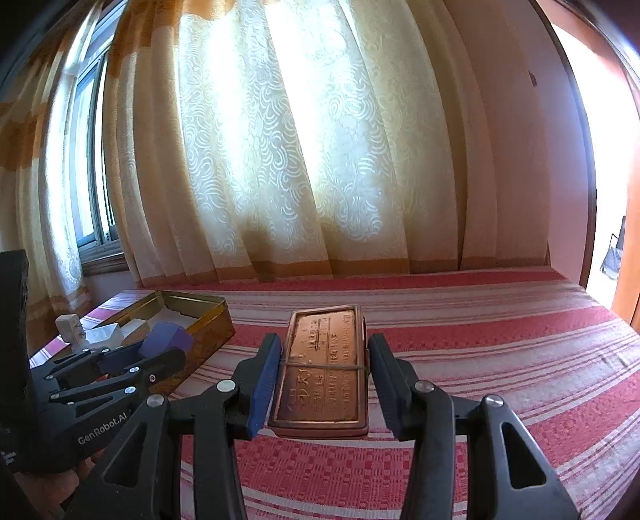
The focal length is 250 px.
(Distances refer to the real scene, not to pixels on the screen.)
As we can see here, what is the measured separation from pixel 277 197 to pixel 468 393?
408 mm

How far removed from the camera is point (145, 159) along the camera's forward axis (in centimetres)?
40.7

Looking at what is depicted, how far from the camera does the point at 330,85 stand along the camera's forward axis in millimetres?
329

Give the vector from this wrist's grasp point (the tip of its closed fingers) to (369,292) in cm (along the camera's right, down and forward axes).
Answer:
(7.6, -0.9, 27.6)

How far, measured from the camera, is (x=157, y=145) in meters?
0.387

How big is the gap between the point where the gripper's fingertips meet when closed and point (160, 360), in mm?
111

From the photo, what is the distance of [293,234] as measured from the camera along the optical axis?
44.7cm

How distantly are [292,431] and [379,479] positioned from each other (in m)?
0.100

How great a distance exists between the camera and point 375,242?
1.435 feet

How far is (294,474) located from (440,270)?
0.430 metres

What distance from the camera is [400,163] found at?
394mm

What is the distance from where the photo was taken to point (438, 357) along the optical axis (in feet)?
0.761

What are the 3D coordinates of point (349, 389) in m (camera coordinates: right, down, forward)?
(0.011, 0.047, 0.095)

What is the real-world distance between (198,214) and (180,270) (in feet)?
0.527

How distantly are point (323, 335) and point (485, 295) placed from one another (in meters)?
0.338

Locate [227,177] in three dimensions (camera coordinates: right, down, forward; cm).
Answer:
(-19.8, -20.2, 44.9)

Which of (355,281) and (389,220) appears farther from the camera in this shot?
(355,281)

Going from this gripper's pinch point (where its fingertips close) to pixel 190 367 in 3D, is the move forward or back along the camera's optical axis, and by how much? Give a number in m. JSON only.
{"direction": "forward", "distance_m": 0.114}

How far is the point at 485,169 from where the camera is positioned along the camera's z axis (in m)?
0.339

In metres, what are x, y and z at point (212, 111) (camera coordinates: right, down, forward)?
(-0.231, -0.343, 0.389)

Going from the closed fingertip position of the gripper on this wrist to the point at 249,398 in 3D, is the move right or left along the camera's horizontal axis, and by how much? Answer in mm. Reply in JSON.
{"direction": "left", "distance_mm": 25}

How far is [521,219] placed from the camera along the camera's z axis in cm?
36.7

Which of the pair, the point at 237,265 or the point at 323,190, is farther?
the point at 237,265

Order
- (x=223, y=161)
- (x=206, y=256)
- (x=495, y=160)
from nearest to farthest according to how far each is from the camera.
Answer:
1. (x=495, y=160)
2. (x=223, y=161)
3. (x=206, y=256)

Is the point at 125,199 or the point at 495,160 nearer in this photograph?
the point at 495,160

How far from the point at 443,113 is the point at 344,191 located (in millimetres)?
233

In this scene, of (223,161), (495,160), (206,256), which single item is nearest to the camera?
(495,160)
